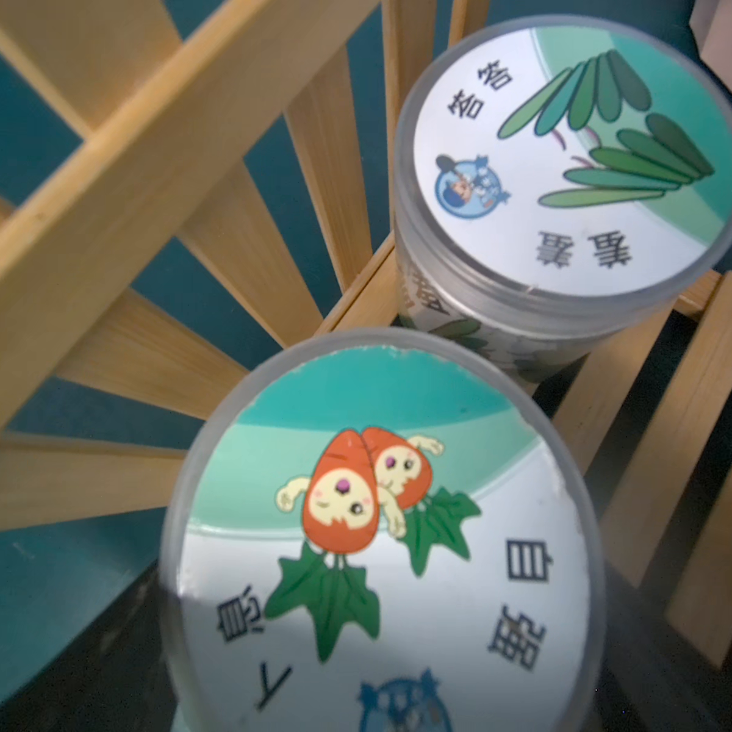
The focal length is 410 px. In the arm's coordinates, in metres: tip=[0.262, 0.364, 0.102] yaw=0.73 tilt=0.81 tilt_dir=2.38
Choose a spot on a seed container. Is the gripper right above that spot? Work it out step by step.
Seed container: pixel (381, 540)
Spot straight below the gripper: (361, 578)
Error right in the picture ≈ 0.006 m
Error up in the picture ≈ 0.010 m
Picture right, in the arm's axes = (cos(yaw), sin(yaw)) = (cos(0.73), sin(0.73)) = (0.745, 0.667)
Picture up, in the arm's axes = (-sin(yaw), cos(yaw)) = (-0.667, 0.745)
Move = error right × picture right + error up × picture up = 0.006 × (0.745, 0.667) + 0.010 × (-0.667, 0.745) = (-0.002, 0.011) m
Goal = tip + move = (0.262, 0.364) + (-0.002, 0.011) = (0.260, 0.375) m
Length of the move = √((-0.002)² + 0.011²) = 0.011 m
Lined up (within 0.02 m)? 0.011 < 0.02, so yes
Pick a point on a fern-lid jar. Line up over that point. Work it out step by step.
Fern-lid jar: pixel (571, 158)
Spot straight below the gripper: (361, 578)
Error right in the picture ≈ 0.051 m
Error up in the picture ≈ 0.087 m
Picture right, in the arm's axes = (cos(yaw), sin(yaw)) = (cos(0.73), sin(0.73)) = (0.745, 0.667)
Picture up, in the arm's axes = (-sin(yaw), cos(yaw)) = (-0.667, 0.745)
Move = error right × picture right + error up × picture up = 0.051 × (0.745, 0.667) + 0.087 × (-0.667, 0.745) = (-0.020, 0.099) m
Goal = tip + move = (0.262, 0.364) + (-0.020, 0.099) = (0.242, 0.463) m
Length of the move = √((-0.020)² + 0.099²) = 0.101 m
Already lined up (within 0.02 m)? 0.101 ≥ 0.02, so no
